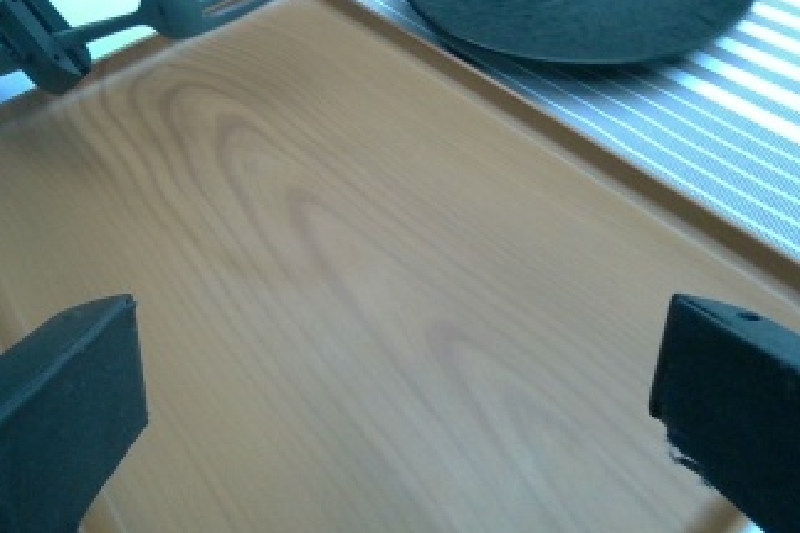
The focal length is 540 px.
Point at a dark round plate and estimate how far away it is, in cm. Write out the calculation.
Position in the image: (564, 25)
Edges: (435, 25), (732, 25)
Apparent size = 732 - 435 = 297 px
Physical size ~ 15.9 cm
Depth = focal length * physical size / apparent size = 540 * 15.9 / 297 = 28.9 cm
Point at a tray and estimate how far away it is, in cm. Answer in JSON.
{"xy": [401, 265], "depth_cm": 23.3}
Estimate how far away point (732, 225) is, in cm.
21.9
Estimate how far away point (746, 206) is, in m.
0.24
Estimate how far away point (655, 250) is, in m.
0.23
